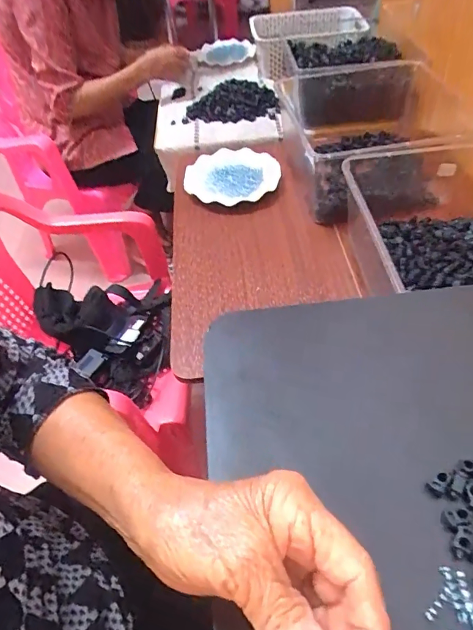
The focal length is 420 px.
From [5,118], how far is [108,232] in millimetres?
479

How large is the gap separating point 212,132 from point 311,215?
0.497 metres

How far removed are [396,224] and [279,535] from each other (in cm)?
60.2

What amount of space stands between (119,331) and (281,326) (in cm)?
53.6

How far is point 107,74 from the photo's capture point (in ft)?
4.424

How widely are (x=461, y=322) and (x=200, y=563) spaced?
0.267 metres

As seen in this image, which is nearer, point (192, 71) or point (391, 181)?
point (391, 181)

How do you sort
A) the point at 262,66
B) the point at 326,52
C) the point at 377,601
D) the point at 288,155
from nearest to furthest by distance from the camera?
the point at 377,601
the point at 288,155
the point at 326,52
the point at 262,66

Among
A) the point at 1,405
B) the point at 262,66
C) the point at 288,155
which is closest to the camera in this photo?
the point at 1,405

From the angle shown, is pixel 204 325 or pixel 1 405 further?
pixel 204 325

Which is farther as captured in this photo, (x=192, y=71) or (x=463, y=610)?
(x=192, y=71)

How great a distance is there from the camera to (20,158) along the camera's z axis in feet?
4.228

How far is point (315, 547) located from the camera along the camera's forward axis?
181 mm

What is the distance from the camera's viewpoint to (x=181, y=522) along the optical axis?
19.3 centimetres

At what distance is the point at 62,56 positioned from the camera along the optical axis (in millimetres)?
1075

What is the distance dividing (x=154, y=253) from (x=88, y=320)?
0.198m

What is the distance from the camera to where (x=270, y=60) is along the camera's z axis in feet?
4.153

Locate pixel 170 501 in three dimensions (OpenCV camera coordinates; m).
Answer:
(-0.032, 0.089, 0.203)

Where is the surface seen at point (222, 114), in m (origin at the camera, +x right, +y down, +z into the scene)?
(-0.036, -0.525, 1.110)

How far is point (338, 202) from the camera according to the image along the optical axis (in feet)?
2.417

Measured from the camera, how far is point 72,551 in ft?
1.006

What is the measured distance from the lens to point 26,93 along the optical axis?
1162 millimetres

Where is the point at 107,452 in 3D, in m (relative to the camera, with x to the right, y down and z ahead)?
(-0.075, 0.080, 0.248)
